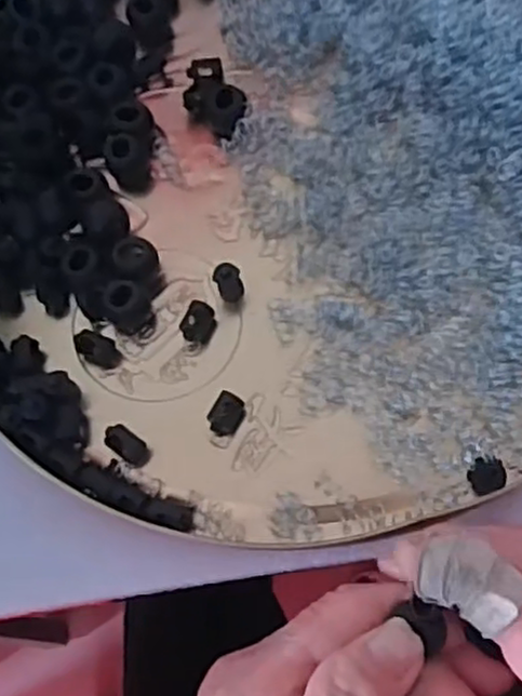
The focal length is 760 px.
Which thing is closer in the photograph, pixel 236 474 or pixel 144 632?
pixel 236 474

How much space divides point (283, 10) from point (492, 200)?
12.2 centimetres

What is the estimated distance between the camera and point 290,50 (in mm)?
339

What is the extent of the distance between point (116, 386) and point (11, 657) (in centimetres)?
78.2

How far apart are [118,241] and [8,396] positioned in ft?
0.236

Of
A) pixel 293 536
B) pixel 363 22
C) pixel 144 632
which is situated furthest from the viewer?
pixel 144 632

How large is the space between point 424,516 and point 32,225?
0.185 meters

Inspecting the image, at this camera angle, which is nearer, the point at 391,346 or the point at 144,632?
the point at 391,346

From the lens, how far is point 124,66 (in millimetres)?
343

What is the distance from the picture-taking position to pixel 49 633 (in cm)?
93.9

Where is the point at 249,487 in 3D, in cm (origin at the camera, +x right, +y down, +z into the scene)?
(-0.4, 5.2, 26.9)

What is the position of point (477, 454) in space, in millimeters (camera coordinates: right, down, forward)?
(76, 38, 258)

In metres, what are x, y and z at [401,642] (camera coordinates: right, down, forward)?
(0.040, 0.085, 0.205)

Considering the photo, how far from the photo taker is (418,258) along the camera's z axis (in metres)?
0.289

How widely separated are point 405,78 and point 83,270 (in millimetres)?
149

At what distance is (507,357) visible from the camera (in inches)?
10.74

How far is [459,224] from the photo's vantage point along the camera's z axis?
29.4 cm

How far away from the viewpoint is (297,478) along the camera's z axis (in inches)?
10.50

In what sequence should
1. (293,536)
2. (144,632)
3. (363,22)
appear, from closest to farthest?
(293,536)
(363,22)
(144,632)

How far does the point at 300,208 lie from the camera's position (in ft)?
1.029

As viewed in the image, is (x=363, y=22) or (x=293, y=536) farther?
(x=363, y=22)

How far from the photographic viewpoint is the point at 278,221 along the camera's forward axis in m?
0.314
